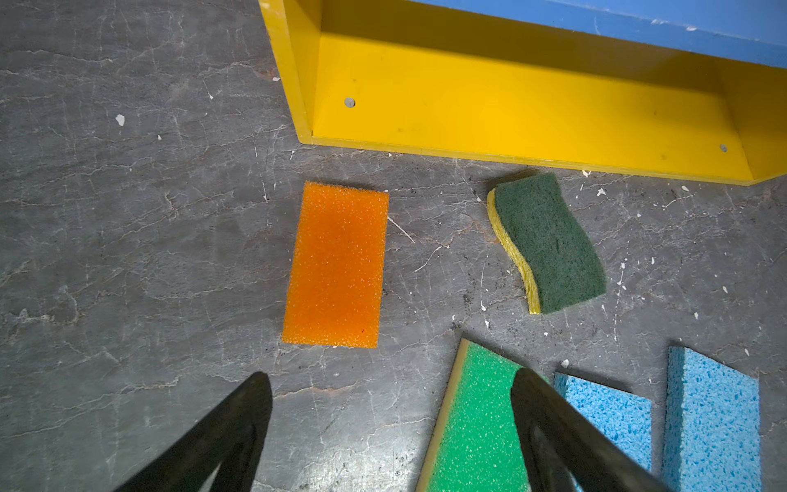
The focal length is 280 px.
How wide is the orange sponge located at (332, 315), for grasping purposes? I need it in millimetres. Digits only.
67
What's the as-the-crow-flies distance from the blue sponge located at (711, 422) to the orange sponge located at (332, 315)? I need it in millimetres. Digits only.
325
